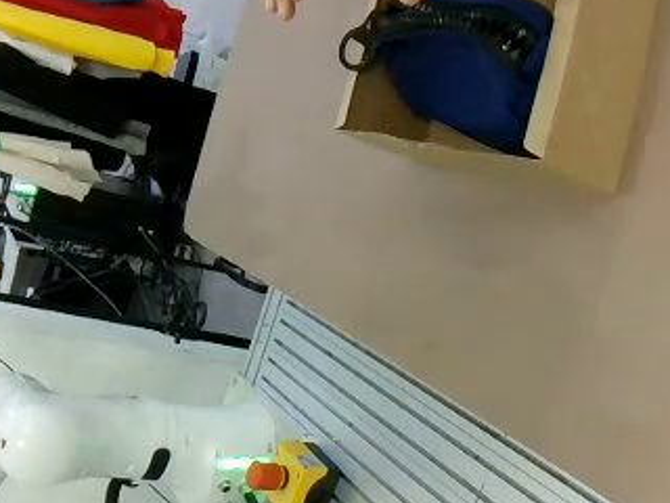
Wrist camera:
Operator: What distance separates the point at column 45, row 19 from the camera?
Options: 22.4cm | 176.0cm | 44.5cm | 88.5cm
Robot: 176.0cm
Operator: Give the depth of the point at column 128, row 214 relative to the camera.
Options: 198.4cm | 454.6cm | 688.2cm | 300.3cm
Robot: 300.3cm
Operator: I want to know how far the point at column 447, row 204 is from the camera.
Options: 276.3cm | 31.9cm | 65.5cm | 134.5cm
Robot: 65.5cm
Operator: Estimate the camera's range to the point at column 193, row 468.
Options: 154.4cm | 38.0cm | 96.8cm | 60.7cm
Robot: 96.8cm
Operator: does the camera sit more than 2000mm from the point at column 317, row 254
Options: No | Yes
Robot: No
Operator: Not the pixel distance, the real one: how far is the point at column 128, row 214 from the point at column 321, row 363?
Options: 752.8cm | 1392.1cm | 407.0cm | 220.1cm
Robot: 220.1cm
